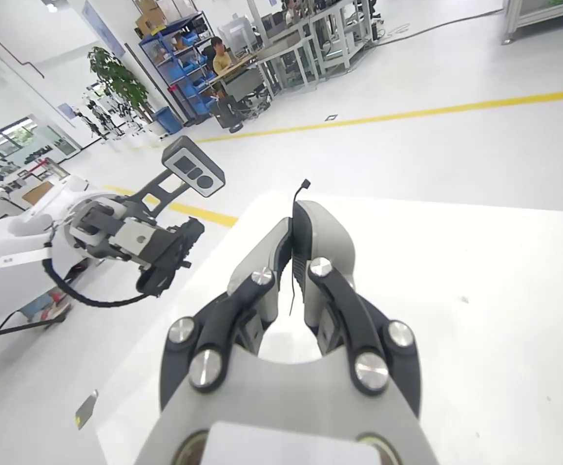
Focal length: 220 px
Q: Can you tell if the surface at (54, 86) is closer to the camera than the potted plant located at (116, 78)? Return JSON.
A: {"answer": false}
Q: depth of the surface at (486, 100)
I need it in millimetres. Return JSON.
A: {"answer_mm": 1452}
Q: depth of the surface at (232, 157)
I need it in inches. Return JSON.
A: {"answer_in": 110.2}
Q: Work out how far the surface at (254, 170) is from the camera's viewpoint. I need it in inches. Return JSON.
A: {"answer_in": 91.4}
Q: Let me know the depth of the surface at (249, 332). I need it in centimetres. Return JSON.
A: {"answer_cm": 7.9}
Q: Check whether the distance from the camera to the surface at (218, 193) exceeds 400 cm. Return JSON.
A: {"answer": false}
